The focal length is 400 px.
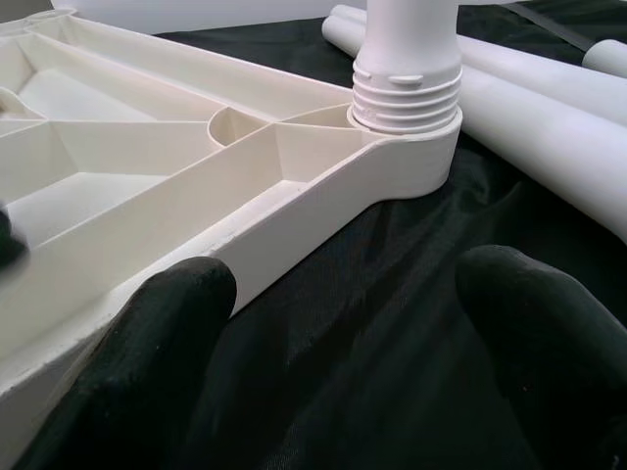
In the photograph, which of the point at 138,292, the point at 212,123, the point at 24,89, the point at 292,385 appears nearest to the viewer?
the point at 138,292

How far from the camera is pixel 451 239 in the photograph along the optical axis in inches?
6.89

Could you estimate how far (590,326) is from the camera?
64 mm

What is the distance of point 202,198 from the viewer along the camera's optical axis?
176 mm

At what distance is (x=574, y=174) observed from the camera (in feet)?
0.521

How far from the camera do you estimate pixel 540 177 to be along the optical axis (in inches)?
7.11

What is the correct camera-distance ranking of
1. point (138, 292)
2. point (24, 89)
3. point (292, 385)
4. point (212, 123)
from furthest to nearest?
1. point (24, 89)
2. point (212, 123)
3. point (292, 385)
4. point (138, 292)

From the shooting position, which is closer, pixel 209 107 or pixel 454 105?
pixel 454 105

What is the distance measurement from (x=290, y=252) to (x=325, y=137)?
6.2cm

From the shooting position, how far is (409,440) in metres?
0.111

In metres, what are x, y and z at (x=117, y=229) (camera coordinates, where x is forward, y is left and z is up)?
(0.148, 0.074, 0.000)

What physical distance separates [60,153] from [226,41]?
0.276 m

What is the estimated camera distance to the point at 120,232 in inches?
5.90

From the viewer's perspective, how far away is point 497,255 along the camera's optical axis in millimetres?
88

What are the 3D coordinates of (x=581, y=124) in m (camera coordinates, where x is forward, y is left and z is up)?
(0.165, -0.114, 0.045)

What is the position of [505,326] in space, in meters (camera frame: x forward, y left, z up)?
(0.078, -0.039, -0.019)

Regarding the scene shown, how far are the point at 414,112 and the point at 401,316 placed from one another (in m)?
0.085

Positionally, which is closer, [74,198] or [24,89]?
[74,198]

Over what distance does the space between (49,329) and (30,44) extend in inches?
14.19

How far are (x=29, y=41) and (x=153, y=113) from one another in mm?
202

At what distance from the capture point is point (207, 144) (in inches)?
8.02

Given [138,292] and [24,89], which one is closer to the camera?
[138,292]

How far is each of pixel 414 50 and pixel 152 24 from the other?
0.427m
